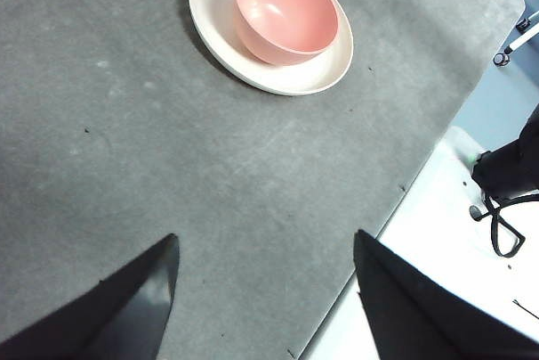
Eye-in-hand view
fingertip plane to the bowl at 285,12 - 40 cm.
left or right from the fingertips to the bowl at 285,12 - Right.
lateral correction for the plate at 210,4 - Left.
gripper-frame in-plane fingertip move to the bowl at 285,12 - Right by 2 cm / up by 5 cm.
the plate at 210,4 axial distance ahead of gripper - 37 cm.
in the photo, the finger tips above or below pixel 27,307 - Above.
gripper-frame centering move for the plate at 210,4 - Left by 7 cm / up by 6 cm.
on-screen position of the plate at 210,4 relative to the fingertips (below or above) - Above.
